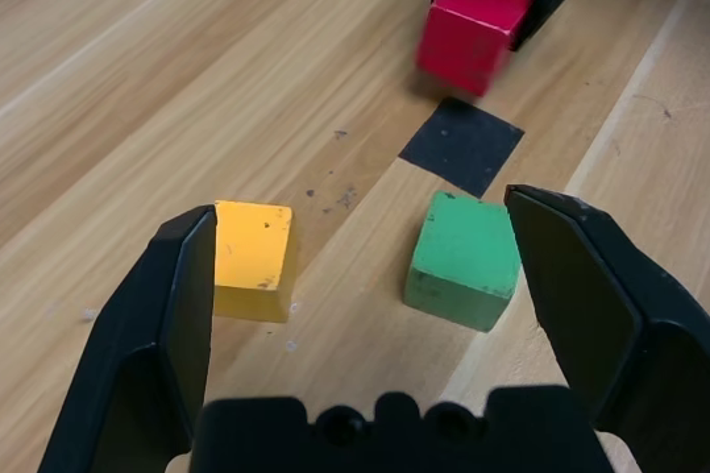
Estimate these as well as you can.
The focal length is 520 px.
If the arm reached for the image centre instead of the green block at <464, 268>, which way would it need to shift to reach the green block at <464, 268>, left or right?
right

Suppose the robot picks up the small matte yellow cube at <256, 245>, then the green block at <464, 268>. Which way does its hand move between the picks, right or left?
right

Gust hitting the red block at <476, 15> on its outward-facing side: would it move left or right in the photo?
left

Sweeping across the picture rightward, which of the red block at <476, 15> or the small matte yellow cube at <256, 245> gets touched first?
the small matte yellow cube

